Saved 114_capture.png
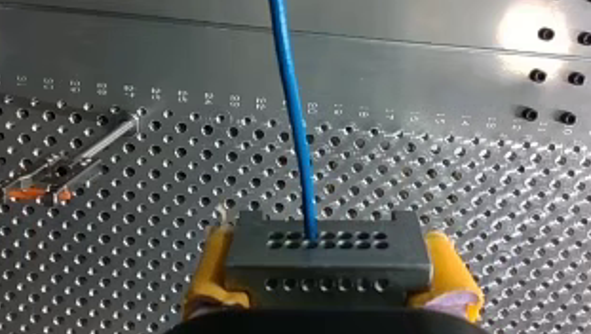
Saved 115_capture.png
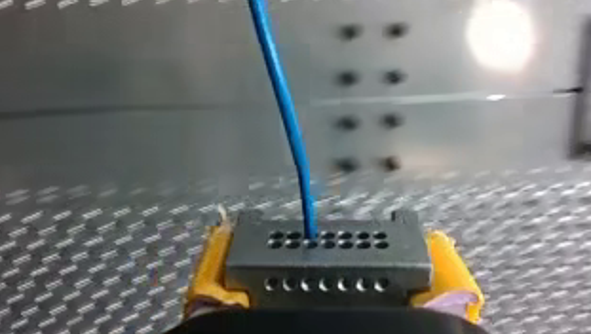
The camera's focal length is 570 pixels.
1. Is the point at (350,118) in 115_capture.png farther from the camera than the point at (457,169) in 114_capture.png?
Nope.
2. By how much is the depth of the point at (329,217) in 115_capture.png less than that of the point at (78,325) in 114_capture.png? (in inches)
3.9 in.
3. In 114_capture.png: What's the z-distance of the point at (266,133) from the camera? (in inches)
17.6 in.
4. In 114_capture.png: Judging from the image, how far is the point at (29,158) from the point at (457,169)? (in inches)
13.3 in.
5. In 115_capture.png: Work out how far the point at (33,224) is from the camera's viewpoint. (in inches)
16.1 in.
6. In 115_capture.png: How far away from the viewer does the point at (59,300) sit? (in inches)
16.7 in.
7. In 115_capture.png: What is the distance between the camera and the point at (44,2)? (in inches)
14.5 in.
